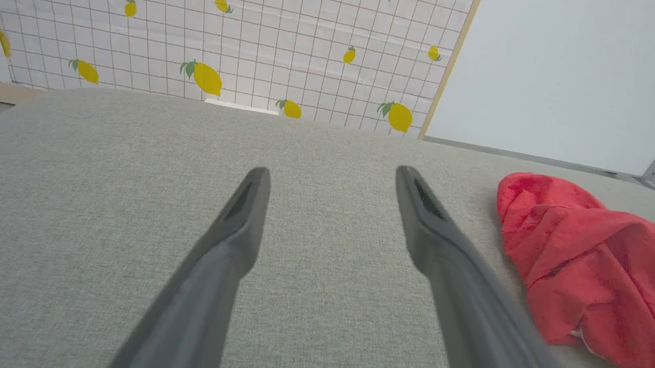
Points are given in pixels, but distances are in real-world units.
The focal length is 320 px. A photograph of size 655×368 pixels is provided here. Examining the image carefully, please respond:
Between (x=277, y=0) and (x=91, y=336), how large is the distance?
0.814 meters

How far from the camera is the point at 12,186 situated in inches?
9.61

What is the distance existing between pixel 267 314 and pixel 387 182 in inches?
7.74

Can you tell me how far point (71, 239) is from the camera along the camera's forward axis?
0.716ft

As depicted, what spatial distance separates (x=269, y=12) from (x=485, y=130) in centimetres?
87.3

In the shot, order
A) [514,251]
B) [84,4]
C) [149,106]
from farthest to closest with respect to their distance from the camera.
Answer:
[84,4] → [149,106] → [514,251]

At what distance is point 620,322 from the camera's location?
8.74 inches

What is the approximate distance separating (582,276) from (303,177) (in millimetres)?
237

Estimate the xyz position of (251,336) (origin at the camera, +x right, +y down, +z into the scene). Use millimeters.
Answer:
(-45, 91, 198)

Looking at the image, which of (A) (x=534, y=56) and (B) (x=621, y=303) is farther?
(A) (x=534, y=56)

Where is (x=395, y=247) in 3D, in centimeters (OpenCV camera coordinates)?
(5.6, 5.2, 27.6)

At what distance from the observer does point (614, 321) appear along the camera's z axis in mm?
223

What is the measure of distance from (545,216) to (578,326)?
8.4 centimetres

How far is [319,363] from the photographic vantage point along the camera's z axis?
196mm

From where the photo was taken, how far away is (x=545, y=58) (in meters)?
1.033

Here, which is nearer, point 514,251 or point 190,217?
point 190,217

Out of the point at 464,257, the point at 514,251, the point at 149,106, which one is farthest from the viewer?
the point at 149,106

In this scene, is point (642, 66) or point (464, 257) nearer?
point (464, 257)

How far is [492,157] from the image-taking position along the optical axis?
1.631ft

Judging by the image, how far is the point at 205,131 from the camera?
363mm

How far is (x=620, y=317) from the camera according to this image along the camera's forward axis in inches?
8.73

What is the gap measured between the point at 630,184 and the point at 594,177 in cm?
9.1

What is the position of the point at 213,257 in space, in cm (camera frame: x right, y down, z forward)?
(-2.7, 1.7, 7.5)
